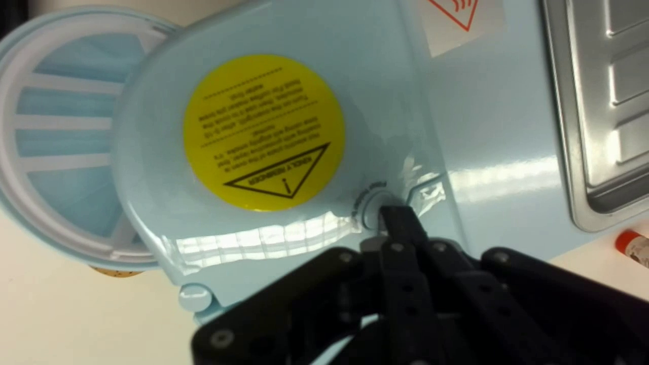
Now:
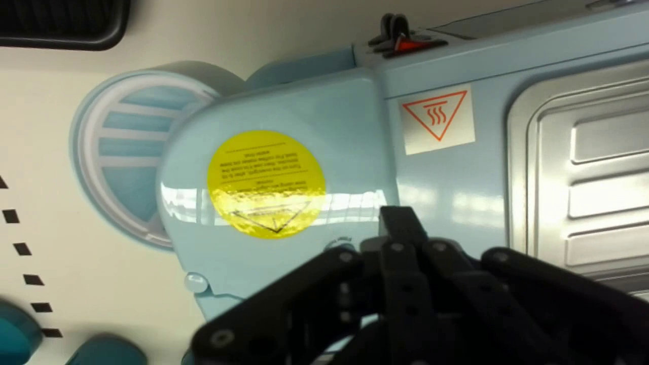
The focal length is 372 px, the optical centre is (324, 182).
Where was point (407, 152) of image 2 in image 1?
[433, 53]
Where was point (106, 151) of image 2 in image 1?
[29, 150]
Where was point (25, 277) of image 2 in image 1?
out of view
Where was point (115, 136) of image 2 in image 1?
[38, 126]
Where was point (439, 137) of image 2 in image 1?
[466, 26]
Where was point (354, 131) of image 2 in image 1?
[367, 35]
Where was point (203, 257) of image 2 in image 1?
[199, 258]
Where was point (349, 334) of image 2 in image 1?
on the gripper
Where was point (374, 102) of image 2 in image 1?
out of view
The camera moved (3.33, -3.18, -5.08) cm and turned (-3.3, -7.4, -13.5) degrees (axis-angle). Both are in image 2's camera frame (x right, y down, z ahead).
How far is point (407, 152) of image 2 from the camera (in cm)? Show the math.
Match in image 1: (433, 53)
Lens distortion: small
With the camera's turn undone = (433, 53) rotated by (3.3, 7.4, 13.5) degrees = (523, 58)
Disparity in x = 523 - 407 = 116 px
Pixels from centre = 523 - 324 = 199 px
Depth = (focal length · move right - pixels from centre · move ahead) / disparity = (372 · 3.33 - 199 · (-5.08)) / 116 = (1238.76 - (-1010.92)) / 116 = 2249.68 / 116 = 19.4 cm
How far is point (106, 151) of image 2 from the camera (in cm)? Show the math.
Match in image 1: (29, 150)
Lens distortion: small
With the camera's turn undone = (29, 150) rotated by (3.3, 7.4, 13.5) degrees = (114, 74)
Disparity in y = 74 - 151 = -77 px
Pixels from centre = 74 - 182 = -108 px
Depth = (focal length · move down - pixels from centre · move ahead) / disparity = (372 · (-3.18) - (-108) · (-5.08)) / (-77) = (-1182.96 - 548.64) / (-77) = -1731.6 / (-77) = 22.5 cm
